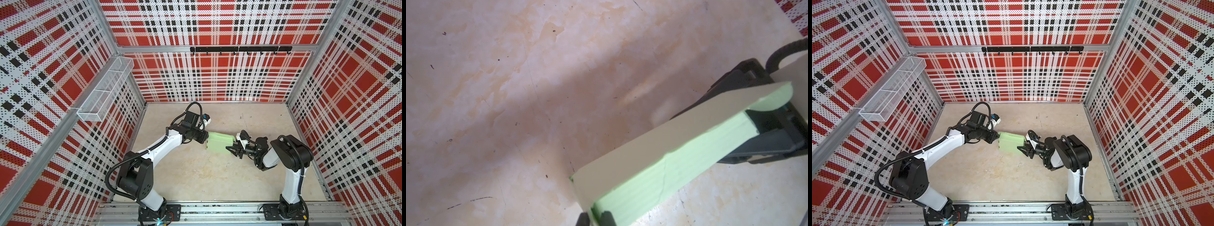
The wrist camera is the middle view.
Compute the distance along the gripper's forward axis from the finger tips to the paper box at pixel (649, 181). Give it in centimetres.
2.1 cm
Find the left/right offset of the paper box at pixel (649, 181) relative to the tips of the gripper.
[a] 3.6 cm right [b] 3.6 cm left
a
